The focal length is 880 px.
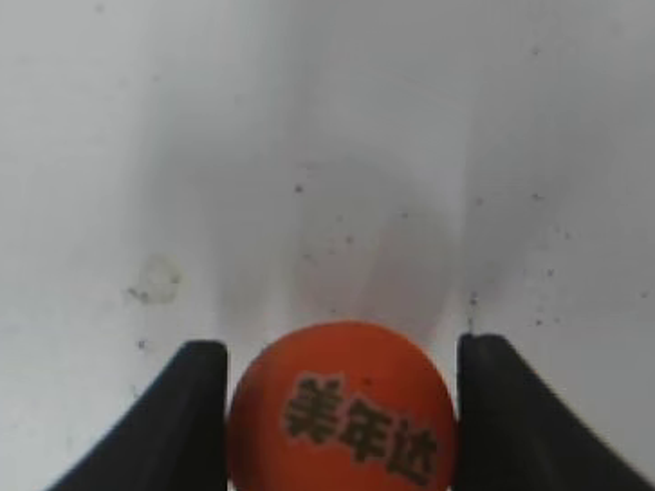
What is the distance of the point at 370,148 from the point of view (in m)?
0.13

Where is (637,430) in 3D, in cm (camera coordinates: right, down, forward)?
(4.8, 2.9, 13.7)

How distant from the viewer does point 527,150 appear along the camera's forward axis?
126 mm

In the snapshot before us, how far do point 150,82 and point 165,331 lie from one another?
3.8 centimetres

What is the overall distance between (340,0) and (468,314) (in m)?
0.05

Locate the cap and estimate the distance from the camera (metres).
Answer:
(345, 437), 0.104 metres

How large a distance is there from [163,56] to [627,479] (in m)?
0.08

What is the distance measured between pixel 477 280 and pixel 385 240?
1.5 centimetres

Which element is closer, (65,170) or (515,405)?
(515,405)

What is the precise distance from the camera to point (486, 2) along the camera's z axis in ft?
0.40

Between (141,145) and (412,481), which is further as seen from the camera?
(141,145)

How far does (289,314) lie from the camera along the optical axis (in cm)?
13.5

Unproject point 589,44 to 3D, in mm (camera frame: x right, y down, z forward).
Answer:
(36, -28, 122)

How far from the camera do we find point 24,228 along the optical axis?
13.2 centimetres

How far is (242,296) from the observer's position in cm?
13.4

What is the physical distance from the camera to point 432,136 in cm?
12.6

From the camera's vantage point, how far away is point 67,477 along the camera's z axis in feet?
0.28
